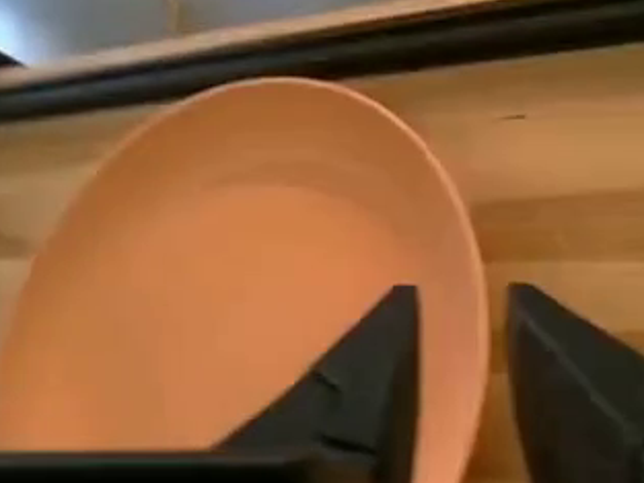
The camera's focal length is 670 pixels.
In this photo, of the spot at pixel (322, 112) and the spot at pixel (618, 212), the one closer to the camera is the spot at pixel (618, 212).
The distance from the camera to the spot at pixel (194, 91) comes out to 393mm.
The spot at pixel (377, 60) appears at a camera distance of 327mm.
The spot at pixel (610, 40) appears at a camera distance of 271mm.
In this image, the depth of the spot at pixel (552, 440) is roughly 81mm.
From the spot at pixel (377, 60) to the spot at pixel (552, 440) it is 272mm.
The spot at pixel (573, 243) lies at roughly 257mm from the camera.
The straight-line distance between the spot at pixel (573, 243) and the spot at pixel (610, 40) is 93mm.
